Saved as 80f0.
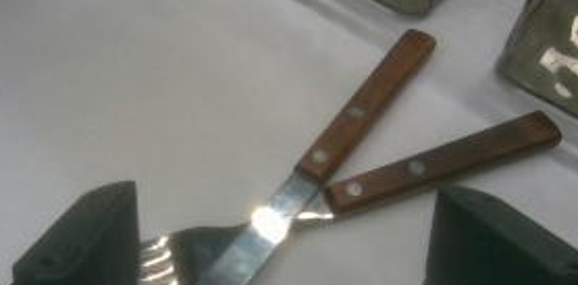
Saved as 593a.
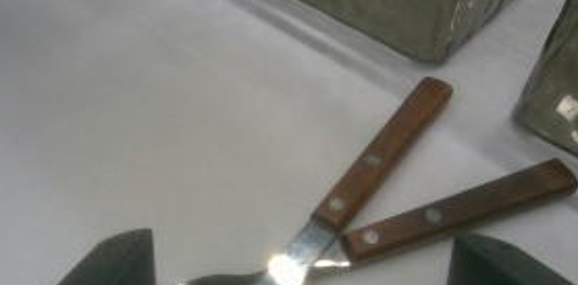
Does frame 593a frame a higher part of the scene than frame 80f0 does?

yes

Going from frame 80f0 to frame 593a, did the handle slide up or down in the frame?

down

